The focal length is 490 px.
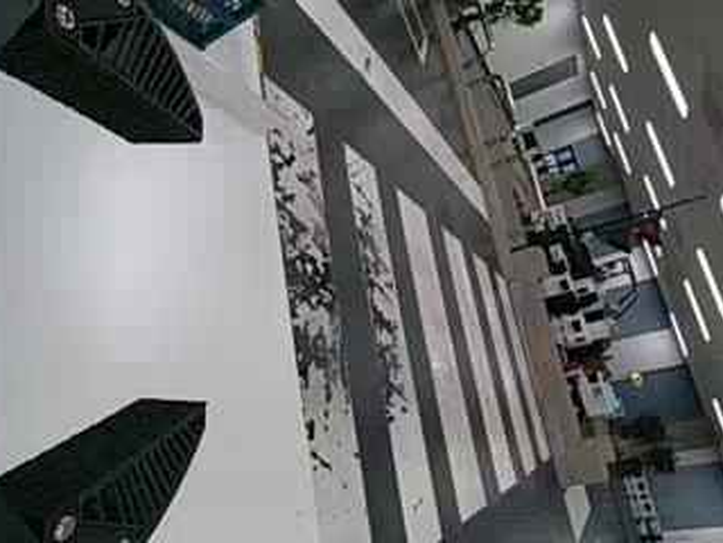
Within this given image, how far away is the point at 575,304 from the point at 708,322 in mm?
2304

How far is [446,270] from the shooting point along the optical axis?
4.072 m

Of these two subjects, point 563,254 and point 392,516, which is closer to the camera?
point 392,516

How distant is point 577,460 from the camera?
5.765 m

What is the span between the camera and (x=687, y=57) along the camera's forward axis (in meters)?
5.173

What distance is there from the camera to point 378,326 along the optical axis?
2652mm

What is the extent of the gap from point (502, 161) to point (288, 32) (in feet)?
16.486

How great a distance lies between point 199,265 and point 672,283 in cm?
1246.1

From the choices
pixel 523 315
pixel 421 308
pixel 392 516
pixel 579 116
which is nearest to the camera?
pixel 392 516

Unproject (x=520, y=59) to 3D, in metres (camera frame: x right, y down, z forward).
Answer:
(4.115, -5.457, 12.400)

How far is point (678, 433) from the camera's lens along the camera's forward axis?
1193.3 cm

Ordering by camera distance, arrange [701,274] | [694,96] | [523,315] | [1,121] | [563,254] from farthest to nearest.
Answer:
[563,254]
[701,274]
[523,315]
[694,96]
[1,121]

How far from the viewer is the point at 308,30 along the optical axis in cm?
297.5

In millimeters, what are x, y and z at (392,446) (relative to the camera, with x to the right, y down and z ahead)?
(150, 851, 2379)

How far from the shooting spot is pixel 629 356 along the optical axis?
12.910m

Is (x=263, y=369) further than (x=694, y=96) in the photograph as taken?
No

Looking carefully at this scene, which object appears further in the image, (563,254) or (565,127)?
(565,127)

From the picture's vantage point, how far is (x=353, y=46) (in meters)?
3.647

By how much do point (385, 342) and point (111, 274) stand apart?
90.08 inches

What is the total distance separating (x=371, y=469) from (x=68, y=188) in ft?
6.554

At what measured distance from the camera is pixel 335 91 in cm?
308.5

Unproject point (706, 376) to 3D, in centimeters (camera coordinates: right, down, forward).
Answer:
(747.9, 228.7, 1022.6)

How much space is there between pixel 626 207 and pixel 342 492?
46.482 ft
